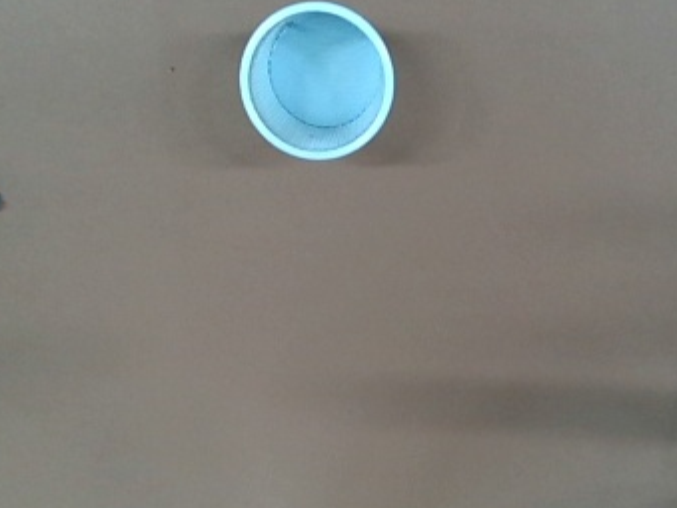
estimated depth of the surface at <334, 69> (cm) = 54
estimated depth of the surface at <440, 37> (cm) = 54
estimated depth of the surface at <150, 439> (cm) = 64
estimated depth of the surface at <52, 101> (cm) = 56
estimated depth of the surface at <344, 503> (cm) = 66
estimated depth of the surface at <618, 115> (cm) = 55
